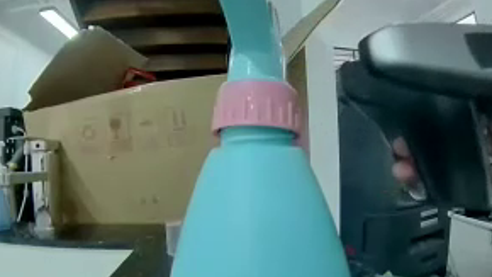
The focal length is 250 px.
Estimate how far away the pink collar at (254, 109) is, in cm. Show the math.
Actual size ≈ 2.7 cm
Edges: (215, 107), (299, 112)
Size in the image = √((299 - 215)² + (112 - 107)²) = 84 px
Distance = focal length · actual size / size in the image = 250 · 2.7 / 84 = 8.0 cm
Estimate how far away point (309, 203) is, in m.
0.073
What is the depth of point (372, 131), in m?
0.890
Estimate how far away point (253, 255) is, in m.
0.064
